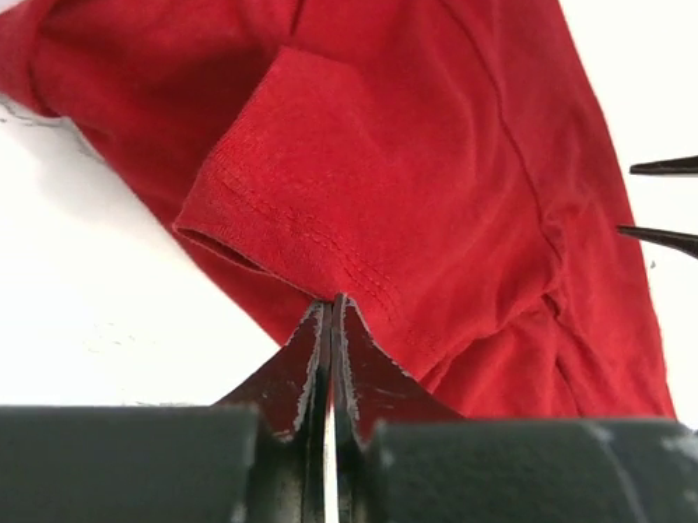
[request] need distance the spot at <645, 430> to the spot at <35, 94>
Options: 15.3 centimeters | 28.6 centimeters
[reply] 15.3 centimeters
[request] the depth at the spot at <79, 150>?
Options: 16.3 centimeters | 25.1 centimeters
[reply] 16.3 centimeters
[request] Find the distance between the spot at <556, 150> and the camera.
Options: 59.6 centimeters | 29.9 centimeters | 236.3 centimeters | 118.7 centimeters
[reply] 29.9 centimeters
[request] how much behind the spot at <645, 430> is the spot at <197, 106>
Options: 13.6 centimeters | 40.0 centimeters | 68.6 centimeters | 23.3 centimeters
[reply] 13.6 centimeters
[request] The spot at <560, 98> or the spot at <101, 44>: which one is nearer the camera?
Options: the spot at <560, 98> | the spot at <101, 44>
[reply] the spot at <101, 44>
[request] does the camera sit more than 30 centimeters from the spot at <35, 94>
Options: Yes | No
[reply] No
